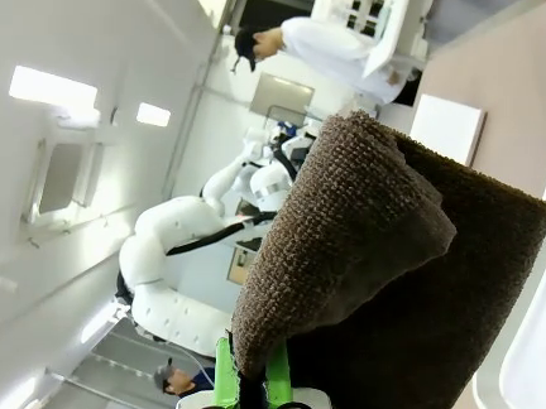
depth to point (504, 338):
40.9 centimeters
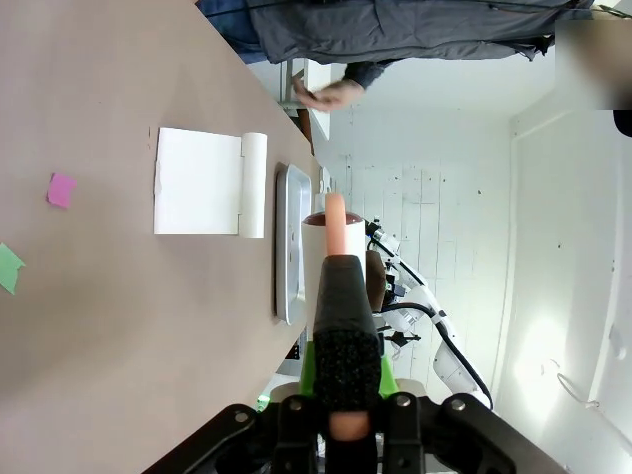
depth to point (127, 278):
27.8 centimeters
